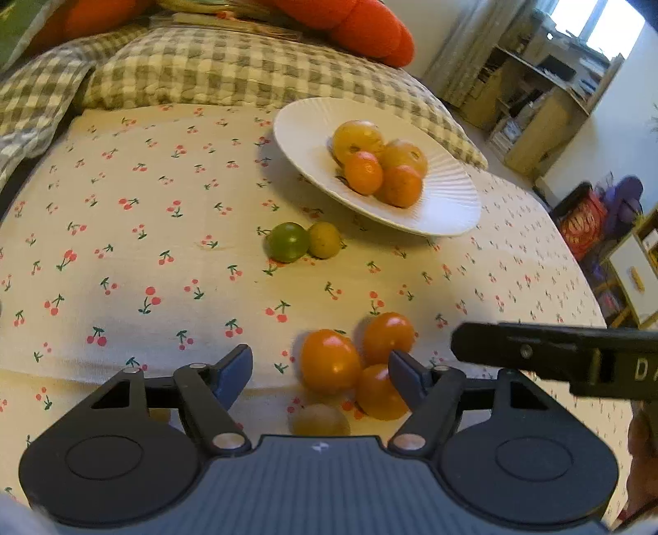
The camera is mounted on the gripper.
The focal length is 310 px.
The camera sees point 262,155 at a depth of 276 millimetres.
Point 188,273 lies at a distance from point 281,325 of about 69 millimetres.
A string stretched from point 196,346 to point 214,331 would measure 15 millimetres.
